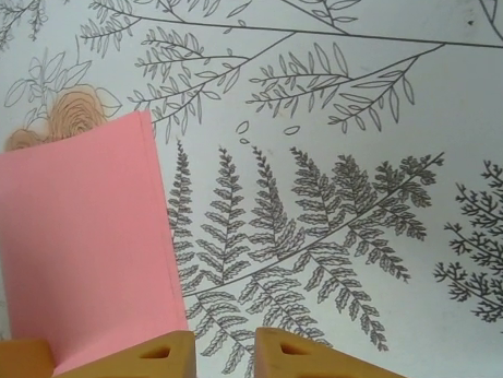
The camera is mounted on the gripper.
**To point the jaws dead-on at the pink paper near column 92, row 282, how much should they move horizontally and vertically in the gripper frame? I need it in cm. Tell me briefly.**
You'd move 5.6 centimetres to the left and 4.2 centimetres down.

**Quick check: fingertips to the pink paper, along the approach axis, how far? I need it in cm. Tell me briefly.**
Close to 7.8 centimetres.

